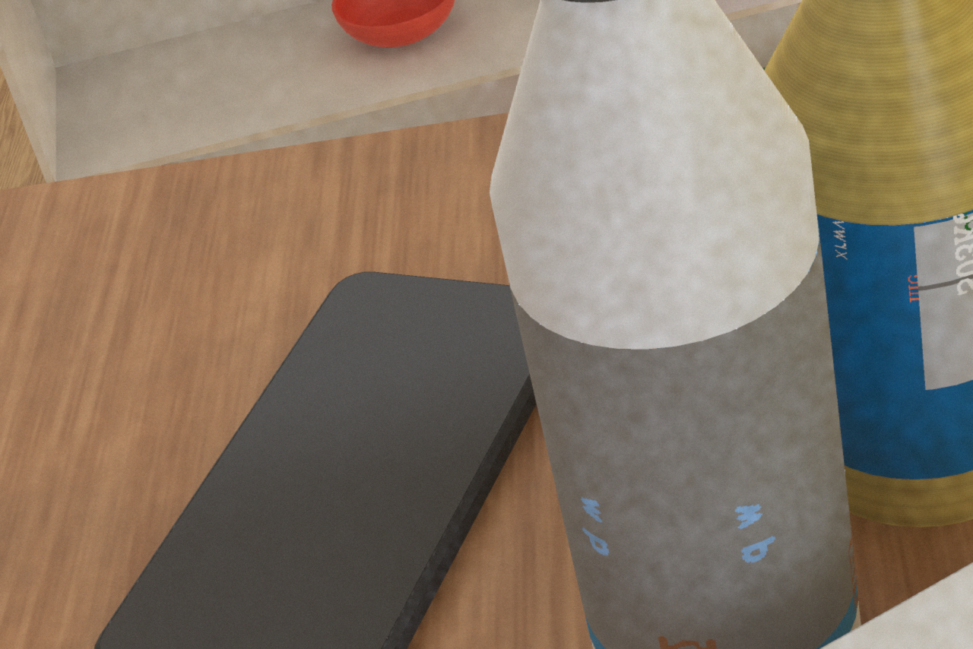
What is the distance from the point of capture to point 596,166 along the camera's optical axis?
34.1 cm

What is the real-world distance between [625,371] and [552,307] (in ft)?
0.06

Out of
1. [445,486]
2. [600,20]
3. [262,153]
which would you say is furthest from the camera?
[262,153]

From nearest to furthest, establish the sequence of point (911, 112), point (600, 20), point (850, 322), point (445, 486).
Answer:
1. point (600, 20)
2. point (911, 112)
3. point (850, 322)
4. point (445, 486)

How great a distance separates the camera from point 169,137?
1.56m

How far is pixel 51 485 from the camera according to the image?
530mm

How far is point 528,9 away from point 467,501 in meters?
1.16

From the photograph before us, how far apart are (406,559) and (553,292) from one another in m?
0.13

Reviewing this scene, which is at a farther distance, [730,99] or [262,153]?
[262,153]

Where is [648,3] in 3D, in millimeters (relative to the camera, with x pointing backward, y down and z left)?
(-332, -52, -26)

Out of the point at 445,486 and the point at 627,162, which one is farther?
the point at 445,486

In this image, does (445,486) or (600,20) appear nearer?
(600,20)

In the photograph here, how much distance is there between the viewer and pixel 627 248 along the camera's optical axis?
0.34 metres

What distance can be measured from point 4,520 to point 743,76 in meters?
0.26

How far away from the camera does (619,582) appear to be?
40.0 cm

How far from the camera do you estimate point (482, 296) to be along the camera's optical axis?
1.786 ft

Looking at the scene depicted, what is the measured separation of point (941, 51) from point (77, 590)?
0.24m

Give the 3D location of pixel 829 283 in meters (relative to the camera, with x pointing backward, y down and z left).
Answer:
(-0.427, -0.009, -0.071)

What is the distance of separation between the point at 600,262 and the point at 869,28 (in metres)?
0.09

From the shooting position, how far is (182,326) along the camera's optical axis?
0.57 meters

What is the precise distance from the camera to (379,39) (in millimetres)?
1576

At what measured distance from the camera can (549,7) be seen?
1.110 feet

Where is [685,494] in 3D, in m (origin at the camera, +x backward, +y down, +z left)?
(-0.377, 0.031, -0.036)
